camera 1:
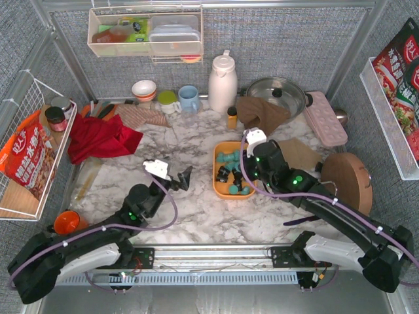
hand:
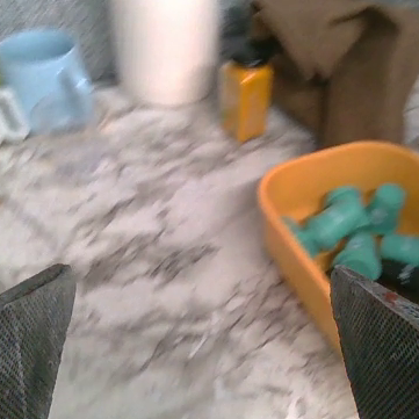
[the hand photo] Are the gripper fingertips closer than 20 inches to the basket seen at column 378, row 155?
Yes.
